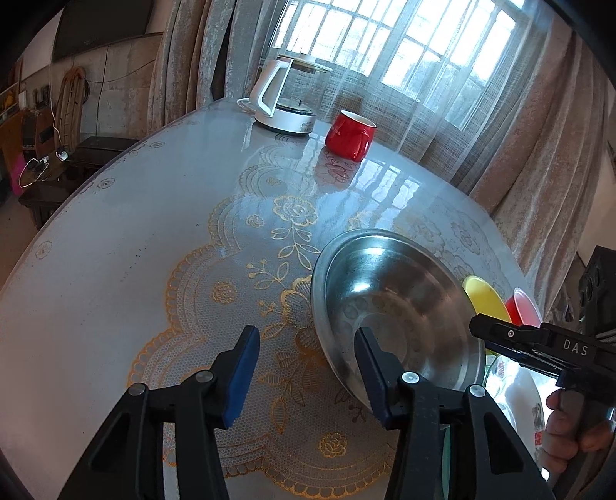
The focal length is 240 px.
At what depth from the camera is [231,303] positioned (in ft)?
0.59

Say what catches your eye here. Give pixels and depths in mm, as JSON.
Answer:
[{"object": "steel bowl", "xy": [393, 315], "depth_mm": 221}]

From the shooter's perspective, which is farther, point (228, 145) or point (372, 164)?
point (372, 164)

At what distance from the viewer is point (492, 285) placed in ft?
1.15

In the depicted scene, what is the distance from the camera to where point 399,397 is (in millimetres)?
69

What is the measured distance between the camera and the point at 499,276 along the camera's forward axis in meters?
0.39

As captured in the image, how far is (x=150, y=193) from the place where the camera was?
0.22 meters

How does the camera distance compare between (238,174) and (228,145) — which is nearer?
(238,174)

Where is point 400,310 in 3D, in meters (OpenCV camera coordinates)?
(0.096, 0.043, 0.225)

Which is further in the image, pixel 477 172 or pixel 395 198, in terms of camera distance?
pixel 477 172

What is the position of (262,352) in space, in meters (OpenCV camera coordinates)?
(-0.032, 0.061, 0.163)

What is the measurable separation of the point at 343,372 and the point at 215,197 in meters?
0.23

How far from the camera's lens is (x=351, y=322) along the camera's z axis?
0.20m

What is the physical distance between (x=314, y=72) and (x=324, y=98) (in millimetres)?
462

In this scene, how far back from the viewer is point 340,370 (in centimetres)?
11.7

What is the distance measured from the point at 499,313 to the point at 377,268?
0.22 m

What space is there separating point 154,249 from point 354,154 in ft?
1.28

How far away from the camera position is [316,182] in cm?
33.8
